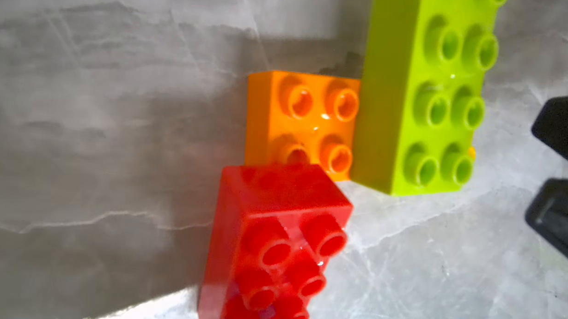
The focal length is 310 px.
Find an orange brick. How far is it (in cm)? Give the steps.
Pixel: (302, 108)
Edges: (247, 119), (353, 130)
Size in pixels = √((353 − 247)² + (130 − 119)²) = 107 px
Actual size ≈ 3.5 cm
Distance = focal length × actual size ÷ size in pixels = 310 × 3.5 ÷ 107 = 10.1 cm
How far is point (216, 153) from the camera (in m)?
0.107
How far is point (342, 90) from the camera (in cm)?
9.7
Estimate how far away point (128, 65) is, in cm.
9.1
